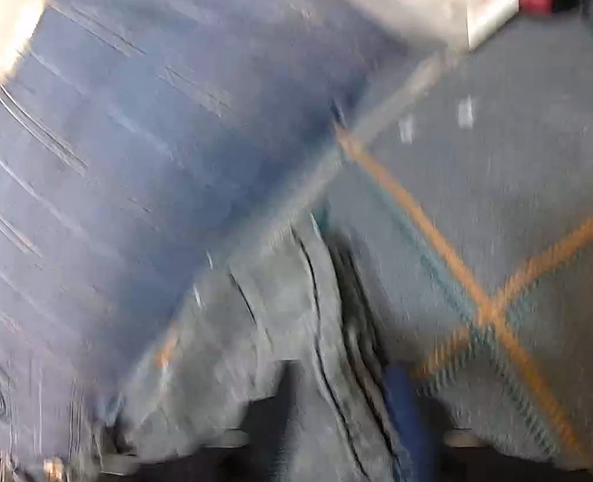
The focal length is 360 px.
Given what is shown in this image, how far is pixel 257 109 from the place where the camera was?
0.402m

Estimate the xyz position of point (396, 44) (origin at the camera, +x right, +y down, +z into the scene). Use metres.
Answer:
(0.112, -0.240, 0.380)

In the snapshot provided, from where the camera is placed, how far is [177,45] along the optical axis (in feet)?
1.218

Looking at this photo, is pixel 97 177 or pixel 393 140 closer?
pixel 393 140

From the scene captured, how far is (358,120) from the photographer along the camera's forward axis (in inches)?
13.44

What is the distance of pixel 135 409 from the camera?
0.421 m

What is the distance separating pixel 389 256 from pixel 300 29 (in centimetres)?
31.0

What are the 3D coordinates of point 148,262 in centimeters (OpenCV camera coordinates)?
(-19.8, 2.6, 45.6)

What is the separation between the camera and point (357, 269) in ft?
0.739

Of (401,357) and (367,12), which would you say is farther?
(367,12)

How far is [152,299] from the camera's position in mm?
479

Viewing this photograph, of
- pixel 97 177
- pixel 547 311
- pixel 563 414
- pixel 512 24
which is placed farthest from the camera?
pixel 97 177

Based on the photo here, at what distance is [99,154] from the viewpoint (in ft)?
1.334

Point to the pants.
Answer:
(318, 331)

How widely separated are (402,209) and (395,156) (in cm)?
5.6

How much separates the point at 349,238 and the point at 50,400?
0.642 m

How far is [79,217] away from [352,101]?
1.249 ft

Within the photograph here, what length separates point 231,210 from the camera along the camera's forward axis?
44.7 cm
